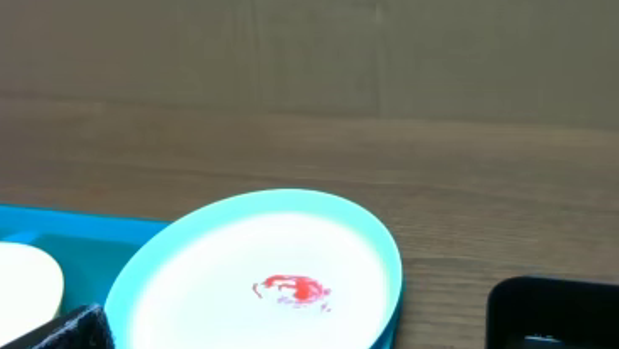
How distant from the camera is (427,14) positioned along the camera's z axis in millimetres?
582

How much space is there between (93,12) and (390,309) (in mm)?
599

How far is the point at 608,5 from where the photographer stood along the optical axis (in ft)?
1.68

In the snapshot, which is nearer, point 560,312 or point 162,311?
point 560,312

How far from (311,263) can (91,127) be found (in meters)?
0.43

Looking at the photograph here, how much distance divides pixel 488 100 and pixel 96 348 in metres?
0.57

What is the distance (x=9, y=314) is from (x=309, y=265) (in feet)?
0.66

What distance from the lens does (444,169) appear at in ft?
1.71

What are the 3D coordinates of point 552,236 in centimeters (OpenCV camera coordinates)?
(19.0, 4.9, 41.3)

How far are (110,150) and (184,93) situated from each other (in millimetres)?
145

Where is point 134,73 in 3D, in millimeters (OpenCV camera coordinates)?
(-233, -138, 758)

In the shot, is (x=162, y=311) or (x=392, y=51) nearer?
(x=162, y=311)

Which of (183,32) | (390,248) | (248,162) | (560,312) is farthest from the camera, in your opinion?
(183,32)

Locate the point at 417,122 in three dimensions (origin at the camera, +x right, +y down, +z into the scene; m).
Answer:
(0.128, -0.062, 0.630)

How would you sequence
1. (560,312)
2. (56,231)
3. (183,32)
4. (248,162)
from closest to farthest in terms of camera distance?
(560,312) < (56,231) < (248,162) < (183,32)

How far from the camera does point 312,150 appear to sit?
1.931 ft

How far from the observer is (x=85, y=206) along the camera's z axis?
1.741 ft

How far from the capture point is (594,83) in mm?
551

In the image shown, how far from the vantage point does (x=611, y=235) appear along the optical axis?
0.41m

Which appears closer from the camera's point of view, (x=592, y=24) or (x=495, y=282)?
(x=495, y=282)

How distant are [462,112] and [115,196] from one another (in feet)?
1.24

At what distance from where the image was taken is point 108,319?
1.154 feet

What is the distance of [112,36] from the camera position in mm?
743
